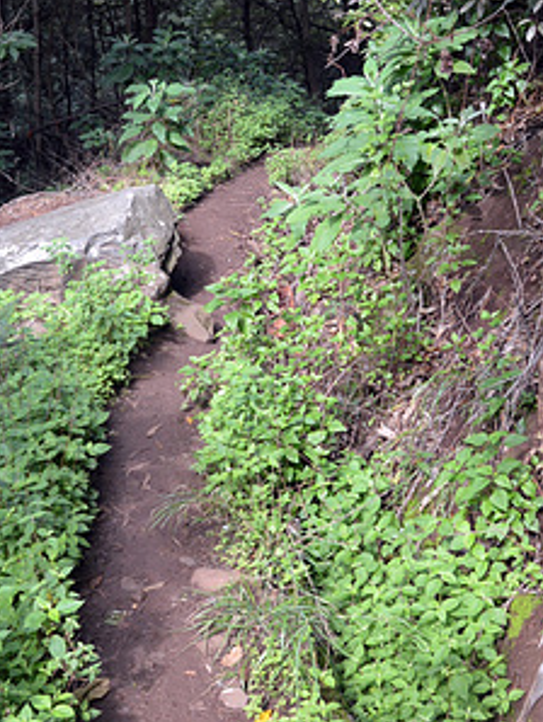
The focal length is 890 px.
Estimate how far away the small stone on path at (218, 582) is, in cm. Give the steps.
Opposite edges: (190, 579), (239, 579)
Physical size ≈ 20.4 cm
Apparent size = 239 − 190 = 49 px
Depth = focal length × physical size / apparent size = 890 × 20.4 / 49 = 370.5 cm
